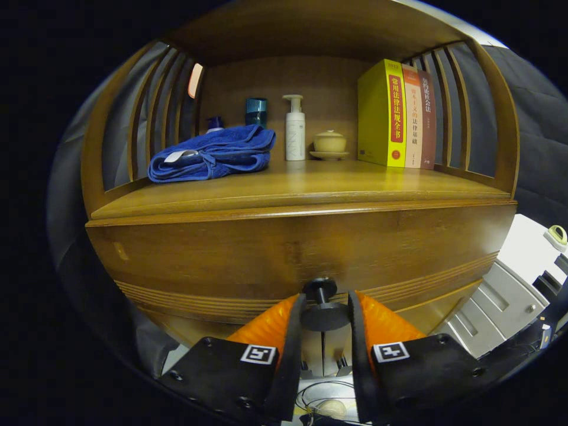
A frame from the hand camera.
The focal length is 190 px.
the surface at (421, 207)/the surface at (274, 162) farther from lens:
The surface at (274, 162).
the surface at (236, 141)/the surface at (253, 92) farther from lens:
The surface at (253, 92).
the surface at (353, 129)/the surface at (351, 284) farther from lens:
The surface at (353, 129).
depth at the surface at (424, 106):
0.274 m.
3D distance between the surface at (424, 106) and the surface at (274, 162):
0.373 m.
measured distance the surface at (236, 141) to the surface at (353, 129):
0.351 m.
